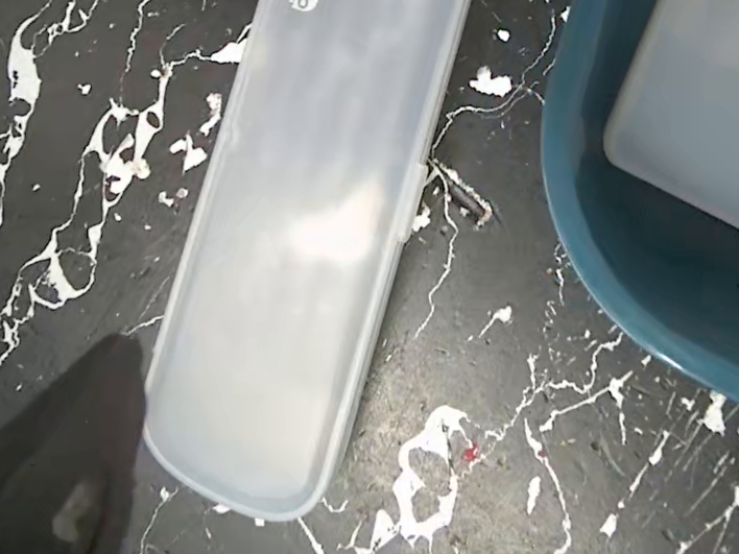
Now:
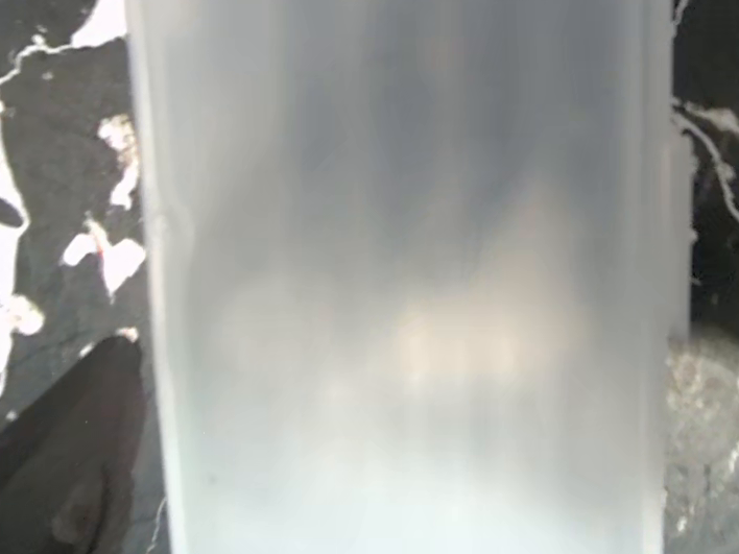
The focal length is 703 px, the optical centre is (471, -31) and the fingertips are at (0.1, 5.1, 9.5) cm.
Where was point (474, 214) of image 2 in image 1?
[344, 185]
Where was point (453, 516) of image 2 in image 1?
[294, 314]
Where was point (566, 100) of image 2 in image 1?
[392, 146]
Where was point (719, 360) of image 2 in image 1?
[422, 282]
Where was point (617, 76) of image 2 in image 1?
[413, 142]
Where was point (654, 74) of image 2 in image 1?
[426, 145]
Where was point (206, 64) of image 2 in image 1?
[265, 82]
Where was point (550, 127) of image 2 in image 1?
[382, 156]
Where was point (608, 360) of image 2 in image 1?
[377, 266]
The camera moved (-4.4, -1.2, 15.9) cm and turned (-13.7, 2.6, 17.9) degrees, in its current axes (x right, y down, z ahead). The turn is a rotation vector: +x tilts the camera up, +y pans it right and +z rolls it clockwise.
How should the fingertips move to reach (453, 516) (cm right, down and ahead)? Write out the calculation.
In image 1: (294, 314)
Lens distortion: small
Corrected for the turn = (294, 314) rotated by (13.7, -2.6, -17.9) degrees = (359, 167)
Parallax in y = 167 - 516 = -349 px
Pixels from centre = 167 - (-31) = 198 px
Depth = (focal length * move down - pixels from centre * move ahead) / parallax = (703 * (-1.2) - 198 * 15.9) / (-349) = (-843.6 - 3148.2) / (-349) = -3991.8 / (-349) = 11.4 cm
Right of the camera ≈ -0.3 cm
Down from the camera ≈ 8.3 cm
From the fingertips = (right, down, depth) - fingertips = (-0.3, 8.3, 11.4) - (0.1, 5.1, 9.5) = (-0.4, 3.2, 1.9) cm
Is that point where the fingertips would close? no
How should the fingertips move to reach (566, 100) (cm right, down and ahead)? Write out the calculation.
In image 1: (392, 146)
Lens distortion: small
Corrected for the turn = (392, 146) rotated by (13.7, -2.6, -17.9) degrees = (394, -3)
Parallax in x = 394 - 566 = -172 px
Pixels from centre = 394 - 471 = -77 px
Depth = (focal length * move right - pixels from centre * move ahead) / parallax = (703 * (-4.4) - (-77) * 15.9) / (-172) = (-3093.2 - (-1224.3)) / (-172) = -1868.9 / (-172) = 10.9 cm
Right of the camera = (x - centre x) * depth / focal length = (566 - 471) * 10.9 / 703 = 1.5 cm
Down from the camera = (y - centre y) * depth / focal length = (100 - (-31)) * 10.9 / 703 = 2.0 cm
From the fingertips = (right, down, depth) - fingertips = (1.5, 2.0, 10.9) - (0.1, 5.1, 9.5) = (1.4, -3.1, 1.4) cm
Is that point where the fingertips would close? no
